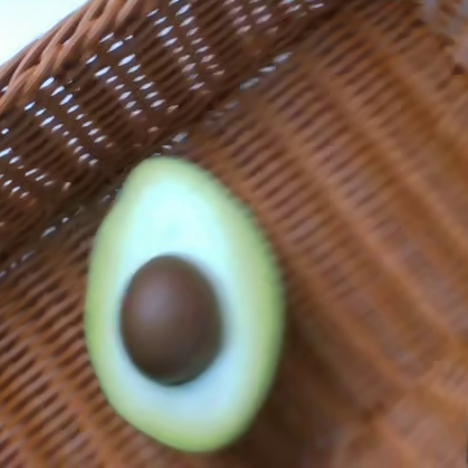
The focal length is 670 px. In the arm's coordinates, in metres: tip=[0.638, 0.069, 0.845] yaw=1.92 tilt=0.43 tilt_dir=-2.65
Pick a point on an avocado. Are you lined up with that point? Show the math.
Avocado: at (183, 316)
Going straight down, the gripper lands at: (217, 322)
Offset right in the picture ~ -0.010 m
Offset up in the picture ~ 0.002 m
Picture right, in the arm's axes = (cos(yaw), sin(yaw)) = (cos(1.92), sin(1.92)) = (-0.342, 0.940)
Picture up, in the arm's axes = (-sin(yaw), cos(yaw)) = (-0.940, -0.342)
Move = offset right * picture right + offset up * picture up = -0.010 * (-0.342, 0.940) + 0.002 * (-0.940, -0.342) = (0.002, -0.010) m
Goal = tip + move = (0.638, 0.069) + (0.002, -0.010) = (0.640, 0.059) m
Distance to move = sqrt(0.002**2 + (-0.010)**2) = 0.010 m
Lined up (within 0.02 m)? 0.010 < 0.02, so yes
